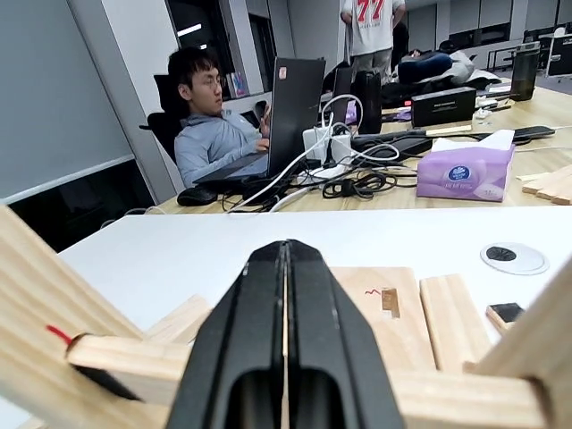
How far would I have to move to get from the spot at (463, 346) to the spot at (298, 84) in a straight line in centimetres?
63.5 cm.
I'd like the distance from the camera to the spot at (282, 68). Give it in centimetres.
55.4 cm.
What is the distance between the camera and the spot at (524, 245) in centimetres?
29.4 cm.
8 cm — is the spot at (463, 346) closer than that to the camera?
No.
How far does the spot at (350, 258) lie from the point of view of this shot in centimetres?
33.6 cm.
Estimate the distance from the camera to the spot at (508, 145). Give it in centimetres.
40.1 cm.
